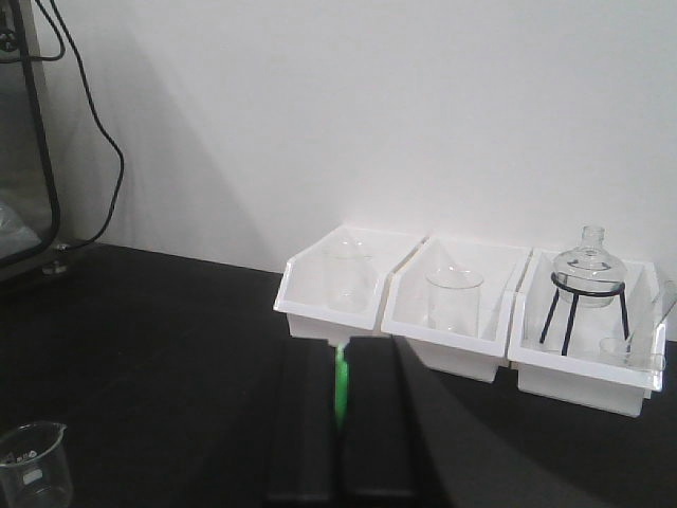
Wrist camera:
Q1. Checking: how far is the green spoon near (x=339, y=393) from the point at (x=498, y=33)? No need to be exact. Write numbers in words.
A1. seventy-four centimetres

Q2. What is the distance between the camera and the green spoon near (x=339, y=393)? No need to be exact. Write numbers in words.
A2. ten centimetres

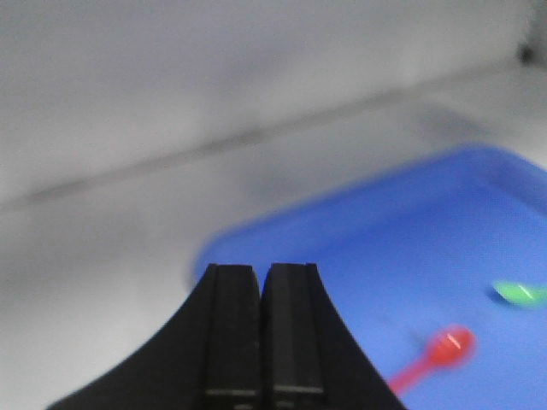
Q3. Checking: how far is the red spoon near (x=431, y=359) from the point at (x=343, y=301)? No need to be exact. Write numbers in words.
A3. seven centimetres

Q4. What is the distance between the camera and the red spoon near (x=431, y=359)? No need to be exact. Write numbers in words.
A4. twenty-seven centimetres

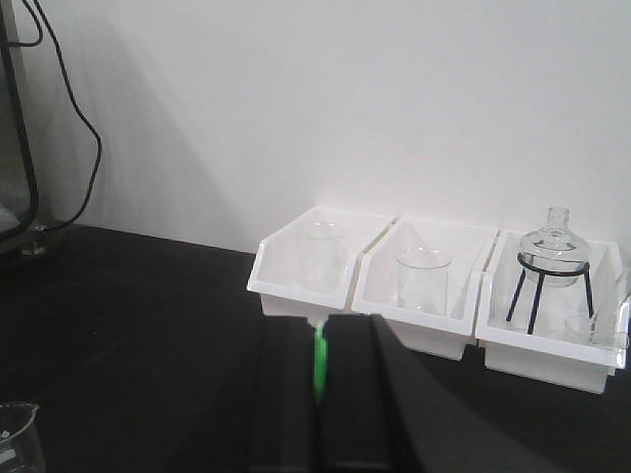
Q5. Checking: how far is the point at (x=408, y=91) from the point at (x=138, y=355)? No need to be exact. Write numbers in words.
A5. fifty-four centimetres

Q6. What is the distance between the camera and the point at (x=563, y=168)? No need to be exact. Write numbers in words.
A6. seventy-two centimetres

